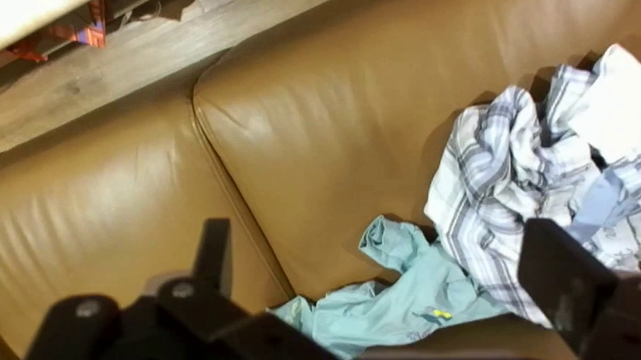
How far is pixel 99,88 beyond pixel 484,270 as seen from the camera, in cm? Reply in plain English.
Close to 48.1 cm.

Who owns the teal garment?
Can't tell from the photo.

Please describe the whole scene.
The camera looks down at a brown, leather-like sofa with some crumpled clothes or cloths on it. One is teal, and beside it is a pile of white fabric with a dark plaid pattern. Black gripper parts reach in from the bottom of the view.

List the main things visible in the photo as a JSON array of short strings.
["brown sofa", "teal garment", "plaid cloth", "black gripper"]

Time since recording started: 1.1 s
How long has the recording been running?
1.1 s

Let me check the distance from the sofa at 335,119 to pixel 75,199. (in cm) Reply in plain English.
It comes to 42.6 cm.

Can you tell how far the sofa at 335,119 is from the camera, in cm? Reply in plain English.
Depth: 70.6 cm.

